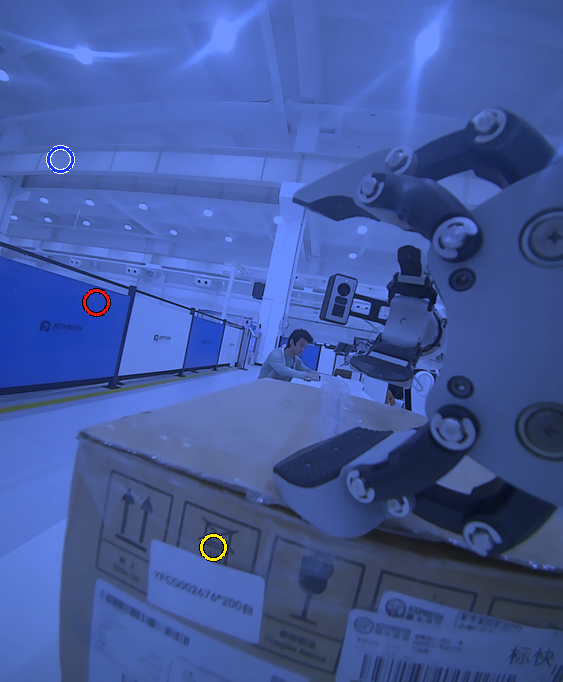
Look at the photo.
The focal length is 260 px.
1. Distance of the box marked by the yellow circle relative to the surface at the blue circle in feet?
25.8 feet
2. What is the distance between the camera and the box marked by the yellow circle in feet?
0.3 feet
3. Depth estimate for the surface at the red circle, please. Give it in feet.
7.7 feet
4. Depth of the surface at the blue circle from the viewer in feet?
16.6 feet
